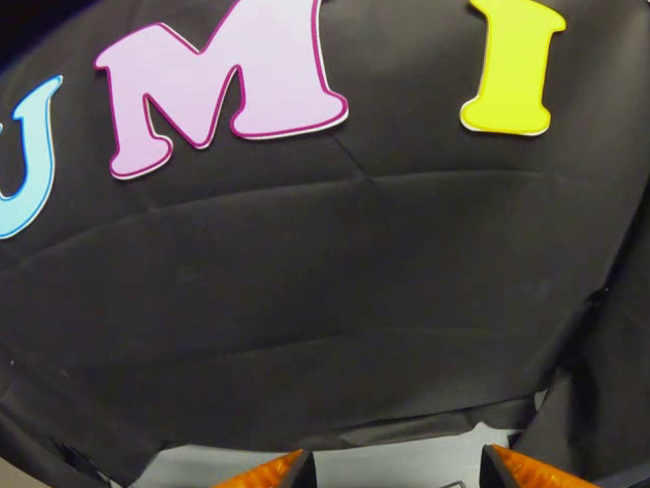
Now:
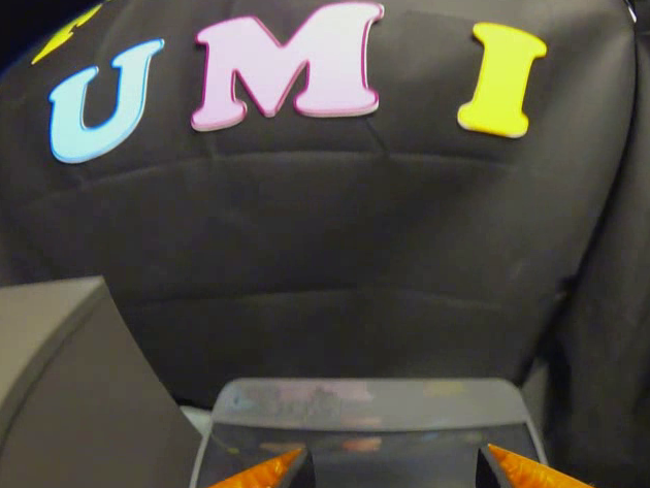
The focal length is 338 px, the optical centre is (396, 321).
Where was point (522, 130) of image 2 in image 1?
[544, 126]
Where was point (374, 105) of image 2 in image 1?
[342, 114]
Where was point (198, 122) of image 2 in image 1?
[118, 169]
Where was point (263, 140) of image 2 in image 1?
[205, 182]
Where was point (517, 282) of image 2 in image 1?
[539, 303]
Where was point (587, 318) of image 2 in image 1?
[617, 336]
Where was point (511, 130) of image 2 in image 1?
[530, 127]
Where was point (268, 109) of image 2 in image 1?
[199, 139]
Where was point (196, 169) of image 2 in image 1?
[135, 228]
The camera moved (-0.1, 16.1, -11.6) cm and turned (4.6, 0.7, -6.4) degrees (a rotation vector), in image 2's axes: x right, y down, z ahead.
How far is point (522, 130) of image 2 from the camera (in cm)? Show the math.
Same point in image 1: (544, 126)
Lens distortion: too large to triangulate
Estimated depth ≈ 54.7 cm
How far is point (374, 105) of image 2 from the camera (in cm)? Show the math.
Same point in image 1: (342, 114)
Lens distortion: too large to triangulate
Estimated depth ≈ 49.2 cm
